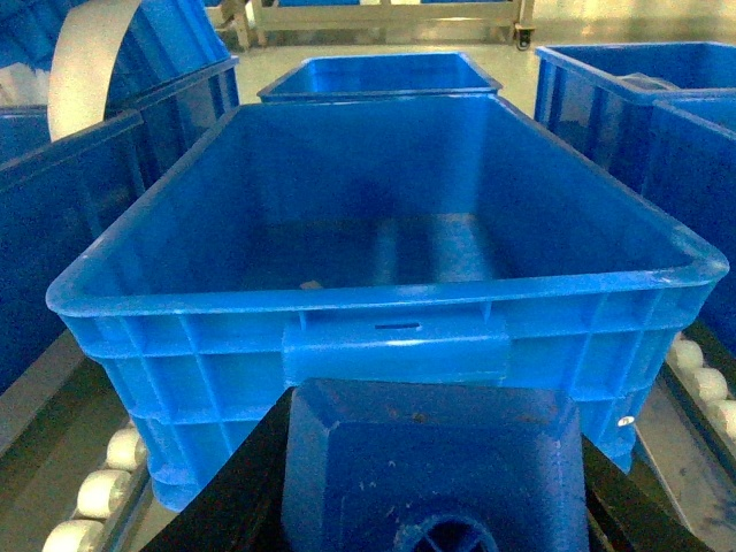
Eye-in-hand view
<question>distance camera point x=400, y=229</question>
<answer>60.2 centimeters</answer>
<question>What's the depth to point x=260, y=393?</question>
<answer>23.6 centimeters</answer>
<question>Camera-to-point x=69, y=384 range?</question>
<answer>37.6 centimeters</answer>
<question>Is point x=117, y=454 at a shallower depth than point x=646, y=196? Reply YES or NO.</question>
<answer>YES</answer>
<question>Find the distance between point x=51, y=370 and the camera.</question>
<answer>38.4 centimeters</answer>
